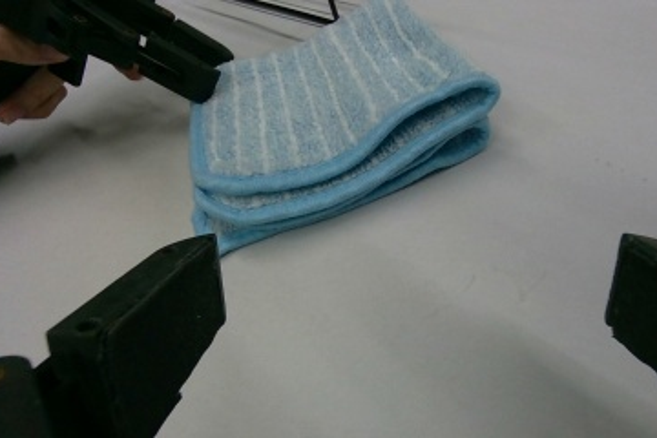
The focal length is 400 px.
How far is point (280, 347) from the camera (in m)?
0.15
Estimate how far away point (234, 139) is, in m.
0.20
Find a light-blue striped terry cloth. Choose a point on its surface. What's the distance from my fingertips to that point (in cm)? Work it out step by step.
Where the fingertips would meet: pixel (408, 241), depth ~ 11.2 cm
Light-blue striped terry cloth: pixel (336, 117), depth ~ 19.0 cm
Ahead = object depth - fingertip depth = 19.0 - 11.2 = 7.8 cm
Right of the fingertips ~ -2.8 cm
Down from the fingertips ~ -5.5 cm
Total distance = sqrt(ahead**2 + right**2 + down**2) = sqrt(7.8**2 + (-2.8)**2 + (-5.5)**2) = 9.9 cm
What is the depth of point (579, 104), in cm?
19.7
